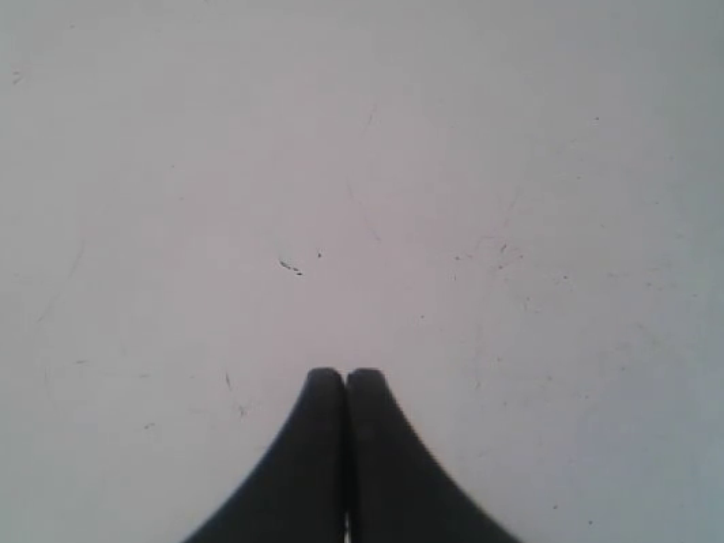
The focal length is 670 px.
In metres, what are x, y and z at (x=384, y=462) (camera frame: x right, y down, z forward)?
(0.003, 0.024, 0.086)

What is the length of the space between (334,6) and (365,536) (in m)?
0.490

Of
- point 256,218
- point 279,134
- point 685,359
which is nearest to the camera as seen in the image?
point 685,359

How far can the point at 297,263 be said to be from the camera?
308 mm

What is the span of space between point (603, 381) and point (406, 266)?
95 mm

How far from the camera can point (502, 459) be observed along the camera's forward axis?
0.806 feet

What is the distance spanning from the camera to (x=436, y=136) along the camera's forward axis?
1.275 feet

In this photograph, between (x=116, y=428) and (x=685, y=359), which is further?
(x=685, y=359)

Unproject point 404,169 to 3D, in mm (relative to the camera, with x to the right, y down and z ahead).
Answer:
(23, -56, 365)

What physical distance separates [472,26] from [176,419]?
36.9 centimetres

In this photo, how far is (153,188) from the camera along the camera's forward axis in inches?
13.32

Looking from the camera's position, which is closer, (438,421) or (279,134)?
(438,421)

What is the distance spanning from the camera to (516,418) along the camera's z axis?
258mm

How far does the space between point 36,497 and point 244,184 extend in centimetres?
17.6

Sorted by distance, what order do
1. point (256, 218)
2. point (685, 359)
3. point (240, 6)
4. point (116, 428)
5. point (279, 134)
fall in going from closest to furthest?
point (116, 428) < point (685, 359) < point (256, 218) < point (279, 134) < point (240, 6)

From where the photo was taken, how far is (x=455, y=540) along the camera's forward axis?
0.070 meters

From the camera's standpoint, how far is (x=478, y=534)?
0.071 m

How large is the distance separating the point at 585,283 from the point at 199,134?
0.724 ft

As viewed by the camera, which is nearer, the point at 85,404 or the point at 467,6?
the point at 85,404

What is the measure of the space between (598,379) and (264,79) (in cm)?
27.1

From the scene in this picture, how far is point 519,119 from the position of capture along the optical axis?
1.336 ft

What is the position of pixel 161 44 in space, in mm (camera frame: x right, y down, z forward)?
(-137, -155, 447)

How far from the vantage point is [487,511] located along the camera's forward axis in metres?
0.232
